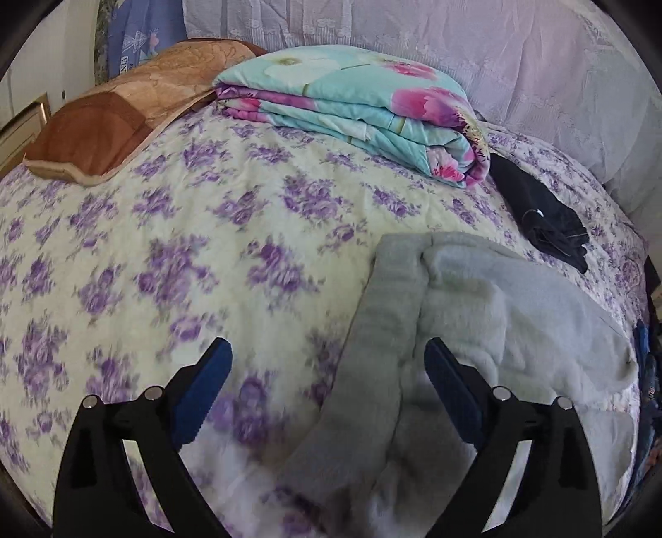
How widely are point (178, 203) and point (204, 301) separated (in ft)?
0.383

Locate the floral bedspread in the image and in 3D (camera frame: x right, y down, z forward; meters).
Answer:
(207,232), at (-0.104, -0.035, 0.200)

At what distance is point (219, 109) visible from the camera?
341 millimetres

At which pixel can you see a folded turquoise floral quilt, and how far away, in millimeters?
[364,112], 300 millimeters

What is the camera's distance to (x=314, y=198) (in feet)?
0.818

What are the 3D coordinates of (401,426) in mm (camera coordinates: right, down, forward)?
(41, 85, 117)

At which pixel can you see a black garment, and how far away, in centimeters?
[542,215], 30.2 centimeters

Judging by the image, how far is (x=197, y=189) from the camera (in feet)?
0.747

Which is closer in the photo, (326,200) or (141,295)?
(141,295)

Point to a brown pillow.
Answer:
(124, 116)

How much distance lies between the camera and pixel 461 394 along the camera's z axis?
0.074 m

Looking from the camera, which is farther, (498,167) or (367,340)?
(498,167)

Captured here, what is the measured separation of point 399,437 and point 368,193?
231mm

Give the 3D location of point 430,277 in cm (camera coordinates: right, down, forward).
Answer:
(7.8, 0.3, 18.1)

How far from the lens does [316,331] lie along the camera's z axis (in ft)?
0.563

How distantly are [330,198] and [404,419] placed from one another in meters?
0.209

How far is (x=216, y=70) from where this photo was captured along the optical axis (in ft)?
1.197

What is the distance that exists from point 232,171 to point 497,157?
517mm

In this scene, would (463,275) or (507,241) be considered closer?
(463,275)

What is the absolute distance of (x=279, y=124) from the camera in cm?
34.1

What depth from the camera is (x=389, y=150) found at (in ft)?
1.051
